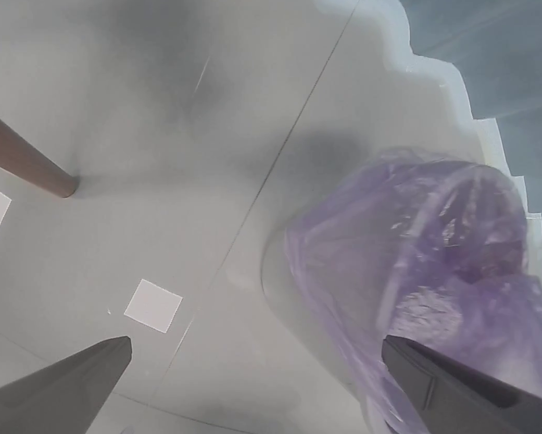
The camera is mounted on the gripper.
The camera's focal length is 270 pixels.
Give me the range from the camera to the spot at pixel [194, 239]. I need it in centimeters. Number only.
33.5
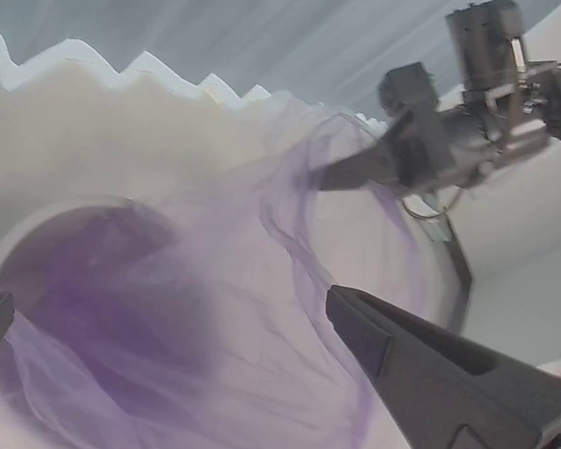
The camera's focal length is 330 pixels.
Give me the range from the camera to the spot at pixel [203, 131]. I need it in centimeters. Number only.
78.6
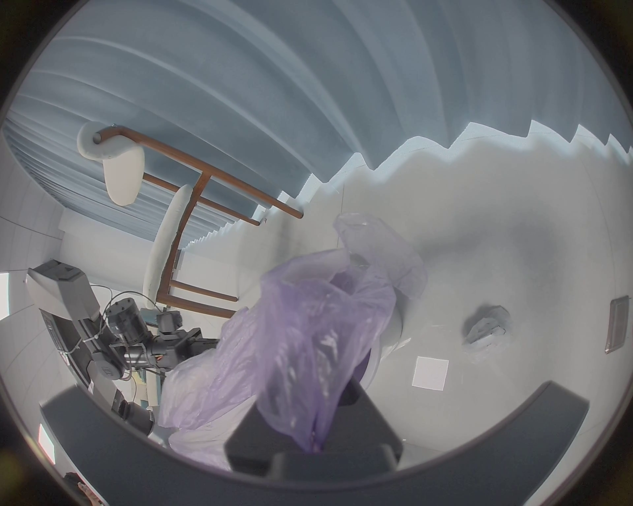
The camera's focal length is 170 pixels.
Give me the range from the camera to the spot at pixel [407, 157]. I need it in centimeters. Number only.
43.1
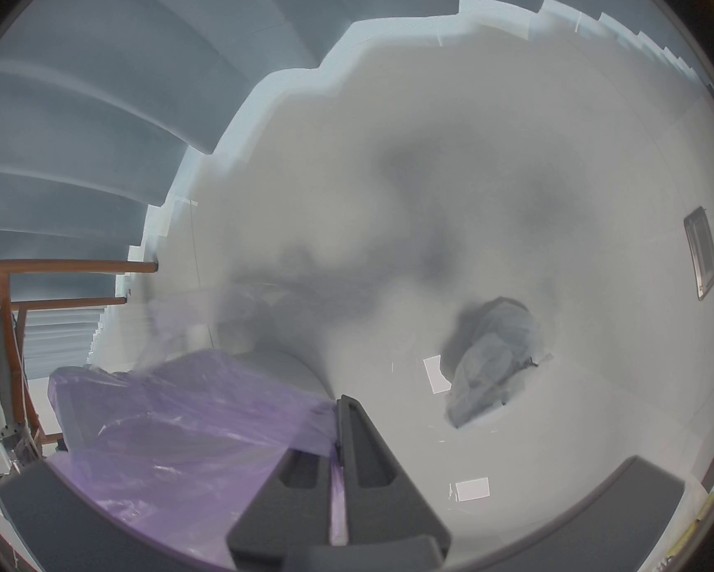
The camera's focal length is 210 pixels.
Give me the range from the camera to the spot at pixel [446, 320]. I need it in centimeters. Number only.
20.6
